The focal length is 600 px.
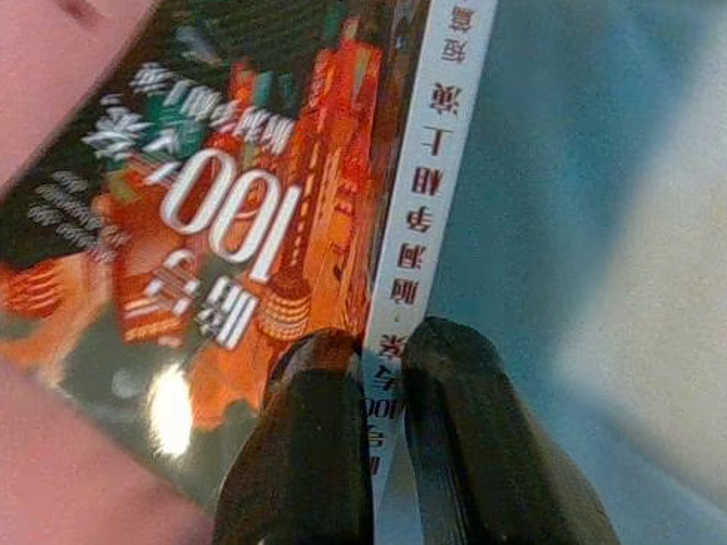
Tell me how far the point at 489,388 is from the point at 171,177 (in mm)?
112

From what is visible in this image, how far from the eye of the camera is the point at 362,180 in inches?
4.60

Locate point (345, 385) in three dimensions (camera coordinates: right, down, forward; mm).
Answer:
(-2, 14, 75)

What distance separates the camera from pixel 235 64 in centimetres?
16.5

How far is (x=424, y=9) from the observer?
0.083 metres

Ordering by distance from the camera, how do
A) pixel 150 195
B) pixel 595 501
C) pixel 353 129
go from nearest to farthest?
pixel 595 501
pixel 353 129
pixel 150 195

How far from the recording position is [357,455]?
0.067 meters

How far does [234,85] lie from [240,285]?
0.195 ft

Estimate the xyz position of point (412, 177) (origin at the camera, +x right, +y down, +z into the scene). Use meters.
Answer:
(0.007, -0.013, 0.085)

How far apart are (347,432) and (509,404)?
0.064 ft

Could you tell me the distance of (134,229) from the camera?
0.152 m

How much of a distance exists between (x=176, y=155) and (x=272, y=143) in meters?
0.030

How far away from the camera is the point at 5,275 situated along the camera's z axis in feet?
0.490

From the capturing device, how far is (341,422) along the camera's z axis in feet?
0.229

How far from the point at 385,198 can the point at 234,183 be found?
0.068m

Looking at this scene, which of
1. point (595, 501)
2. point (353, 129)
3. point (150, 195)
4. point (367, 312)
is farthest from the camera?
point (150, 195)

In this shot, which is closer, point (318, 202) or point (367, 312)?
point (367, 312)

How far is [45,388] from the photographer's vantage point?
137 mm

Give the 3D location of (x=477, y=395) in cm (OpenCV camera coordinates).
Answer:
(1.4, 1.5, 7.2)

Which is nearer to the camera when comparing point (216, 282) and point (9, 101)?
point (216, 282)

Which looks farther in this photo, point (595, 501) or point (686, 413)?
point (686, 413)

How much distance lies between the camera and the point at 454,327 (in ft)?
0.294

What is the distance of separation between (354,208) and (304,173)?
24mm
